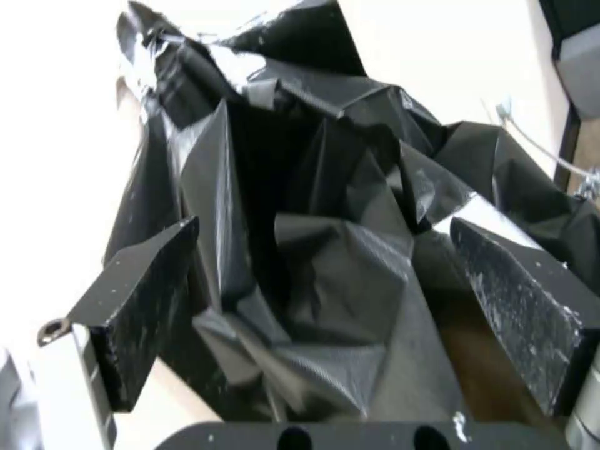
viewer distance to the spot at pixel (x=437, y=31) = 50 cm
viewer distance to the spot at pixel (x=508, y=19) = 64 cm
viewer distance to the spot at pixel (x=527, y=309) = 8 cm
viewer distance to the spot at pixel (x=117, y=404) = 8 cm
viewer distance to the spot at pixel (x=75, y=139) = 25 cm
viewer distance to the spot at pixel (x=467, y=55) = 55 cm
